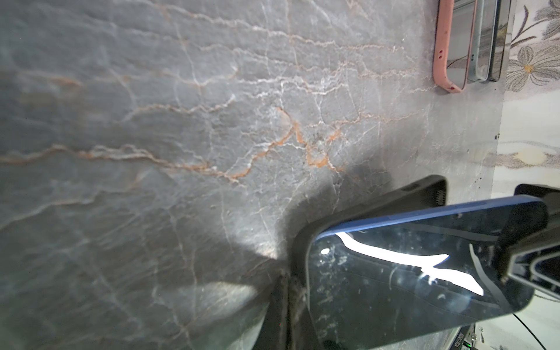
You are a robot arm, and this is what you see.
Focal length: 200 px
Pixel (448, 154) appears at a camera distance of 24.3 centimetres.
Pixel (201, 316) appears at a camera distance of 7.6 centimetres.
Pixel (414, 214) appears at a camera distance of 10.0 centimetres.
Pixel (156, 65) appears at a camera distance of 6.0 centimetres.
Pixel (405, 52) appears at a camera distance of 15.2 centimetres.
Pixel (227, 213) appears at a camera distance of 7.8 centimetres.
